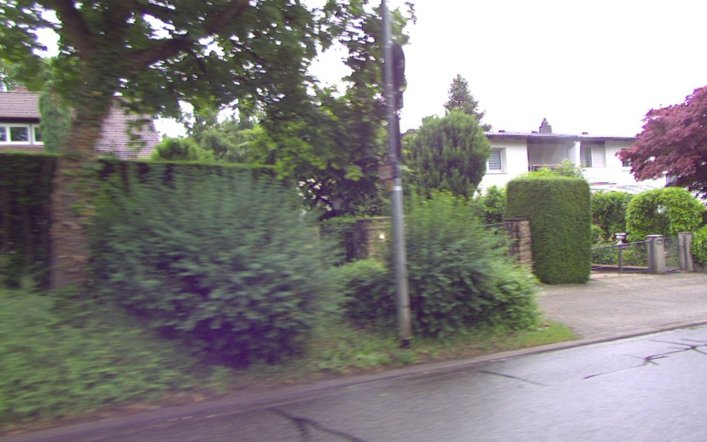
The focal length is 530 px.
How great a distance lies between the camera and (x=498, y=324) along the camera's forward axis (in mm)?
7889

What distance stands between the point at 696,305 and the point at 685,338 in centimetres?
339

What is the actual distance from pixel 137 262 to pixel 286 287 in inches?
64.8

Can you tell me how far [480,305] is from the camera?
7919mm

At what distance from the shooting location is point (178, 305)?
17.1 ft

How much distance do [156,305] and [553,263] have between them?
10755 mm

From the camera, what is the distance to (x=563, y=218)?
13.7 metres

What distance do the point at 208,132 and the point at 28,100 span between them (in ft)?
33.0

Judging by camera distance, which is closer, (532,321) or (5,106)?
(532,321)

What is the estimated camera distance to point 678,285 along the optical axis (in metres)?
13.5

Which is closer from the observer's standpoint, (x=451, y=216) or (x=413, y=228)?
(x=413, y=228)

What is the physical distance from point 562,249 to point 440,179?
13.3 feet

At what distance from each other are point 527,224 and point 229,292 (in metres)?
10.3

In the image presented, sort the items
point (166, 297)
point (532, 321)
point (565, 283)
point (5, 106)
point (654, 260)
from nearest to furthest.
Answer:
point (166, 297), point (532, 321), point (565, 283), point (654, 260), point (5, 106)

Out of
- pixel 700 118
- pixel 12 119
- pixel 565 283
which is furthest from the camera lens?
pixel 12 119

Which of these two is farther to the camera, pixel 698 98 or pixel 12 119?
pixel 12 119

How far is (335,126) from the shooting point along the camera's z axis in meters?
7.75

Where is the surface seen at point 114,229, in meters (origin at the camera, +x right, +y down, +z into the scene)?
(-2.79, 0.09, 6.05)

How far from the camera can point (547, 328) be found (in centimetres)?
795

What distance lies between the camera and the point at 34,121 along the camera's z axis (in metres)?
22.2

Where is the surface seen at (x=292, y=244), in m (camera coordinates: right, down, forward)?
(-0.65, 0.24, 5.64)

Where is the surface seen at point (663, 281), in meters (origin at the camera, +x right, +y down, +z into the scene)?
(7.77, 1.48, 13.89)

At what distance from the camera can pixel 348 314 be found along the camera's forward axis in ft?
26.8
